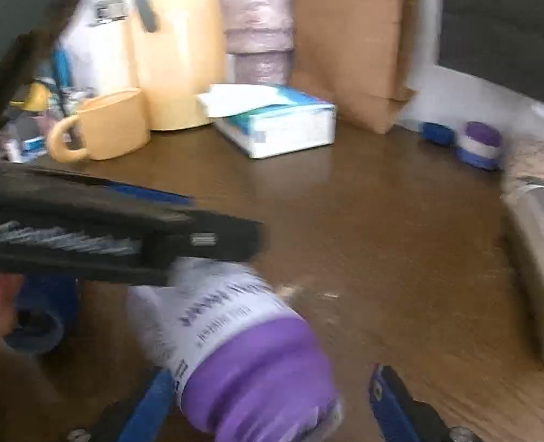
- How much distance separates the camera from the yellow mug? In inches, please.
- 14.9 inches.
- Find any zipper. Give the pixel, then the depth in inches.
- I can't see the zipper here.
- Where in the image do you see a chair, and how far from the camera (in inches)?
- I can't see the chair here.
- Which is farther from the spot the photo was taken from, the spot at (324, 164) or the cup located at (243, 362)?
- The spot at (324, 164).
